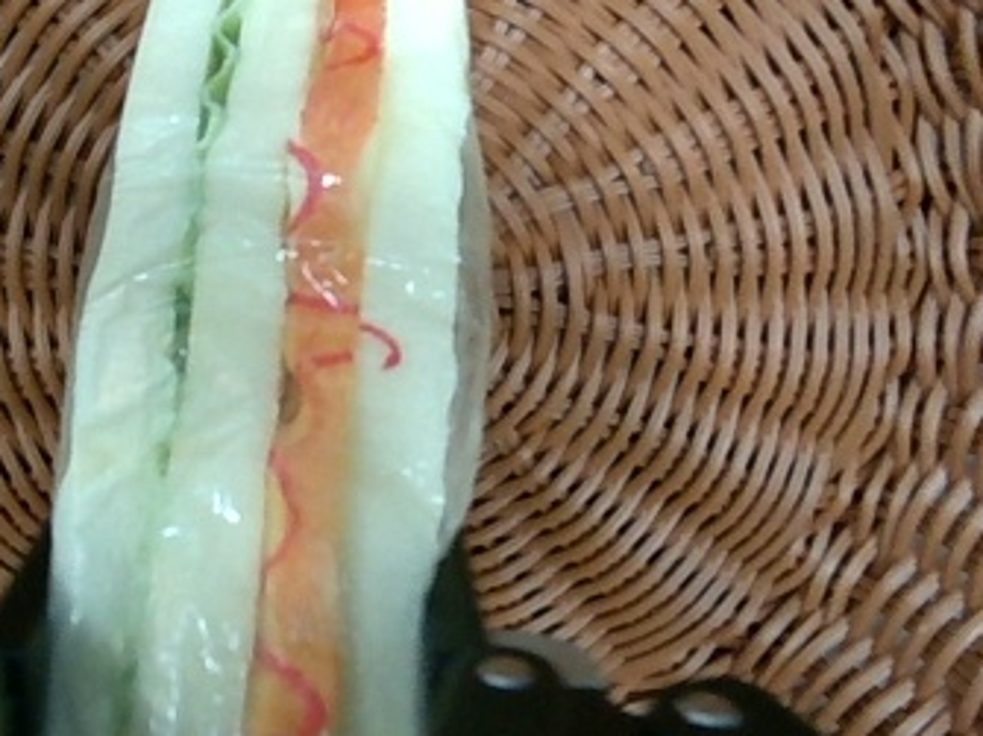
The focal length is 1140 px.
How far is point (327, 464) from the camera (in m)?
0.135
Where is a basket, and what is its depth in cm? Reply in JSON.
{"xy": [872, 33], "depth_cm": 21.4}
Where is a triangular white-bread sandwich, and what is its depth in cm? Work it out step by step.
Pixel: (280, 344)
Endpoints: (75, 360), (479, 394)
Apparent span = √((479 - 75)² + (394 - 360)²) = 405 px
Actual span ≈ 5.2 cm
Depth = focal length · actual span / apparent span = 1140 · 5.2 / 405 = 14.6 cm
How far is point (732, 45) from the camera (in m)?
0.213
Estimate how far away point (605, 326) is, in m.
0.225
